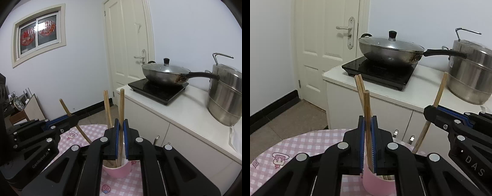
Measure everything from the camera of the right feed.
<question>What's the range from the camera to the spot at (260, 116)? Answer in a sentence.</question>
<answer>From the lens, the spot at (260, 116) is about 1156 mm away.</answer>
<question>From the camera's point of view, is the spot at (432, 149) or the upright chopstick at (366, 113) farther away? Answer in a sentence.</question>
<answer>When the upright chopstick at (366, 113) and the spot at (432, 149) are compared by camera distance, the farther is the spot at (432, 149).</answer>
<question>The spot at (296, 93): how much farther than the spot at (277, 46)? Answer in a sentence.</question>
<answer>How much farther the spot at (296, 93) is than the spot at (277, 46) from the camera: 477 mm.</answer>
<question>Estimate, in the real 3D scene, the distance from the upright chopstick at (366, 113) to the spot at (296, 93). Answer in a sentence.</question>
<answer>The vector from the upright chopstick at (366, 113) to the spot at (296, 93) has a length of 1773 mm.</answer>
